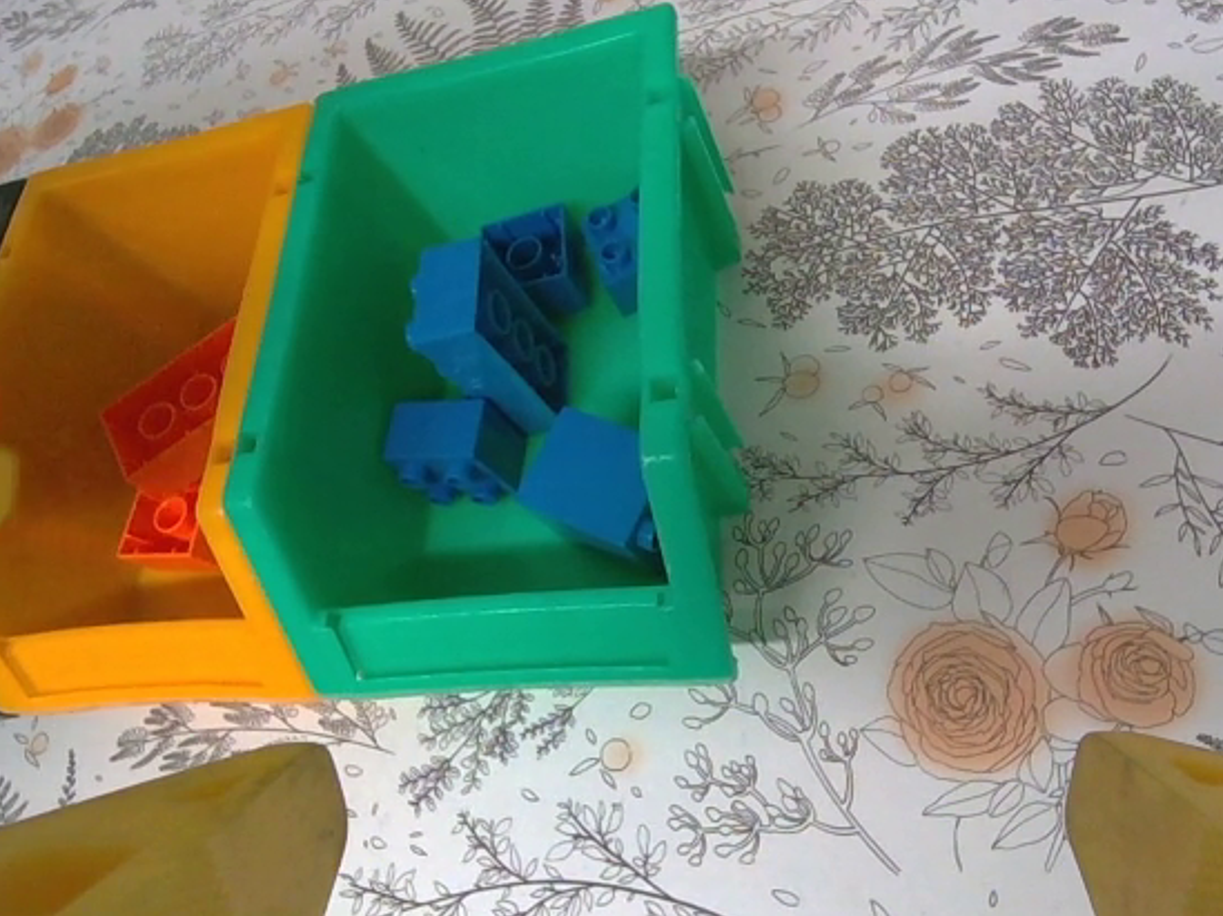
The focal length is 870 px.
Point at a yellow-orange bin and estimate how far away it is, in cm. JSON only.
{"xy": [137, 248], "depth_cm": 32.4}
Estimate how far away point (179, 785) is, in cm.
8.0
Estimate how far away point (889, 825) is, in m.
0.218
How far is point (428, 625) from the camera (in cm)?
22.7
